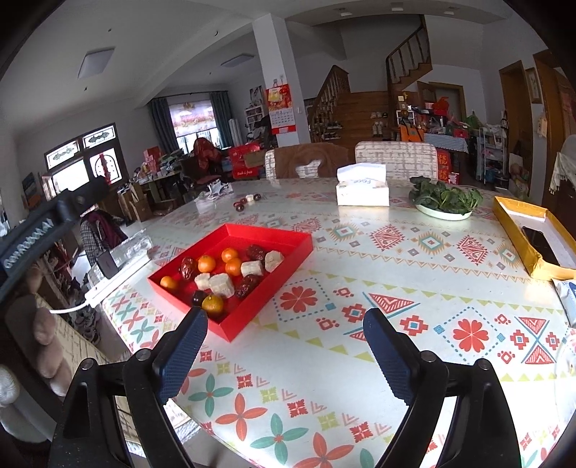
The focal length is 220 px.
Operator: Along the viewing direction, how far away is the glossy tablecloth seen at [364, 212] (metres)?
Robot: 0.519 metres
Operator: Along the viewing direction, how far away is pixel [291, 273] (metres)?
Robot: 0.360 metres
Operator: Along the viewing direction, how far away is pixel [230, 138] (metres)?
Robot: 6.456 metres
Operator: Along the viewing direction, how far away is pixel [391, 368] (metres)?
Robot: 0.074 metres
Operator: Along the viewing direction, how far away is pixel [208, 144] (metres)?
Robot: 3.410 metres
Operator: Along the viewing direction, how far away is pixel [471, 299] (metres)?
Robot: 0.222 metres
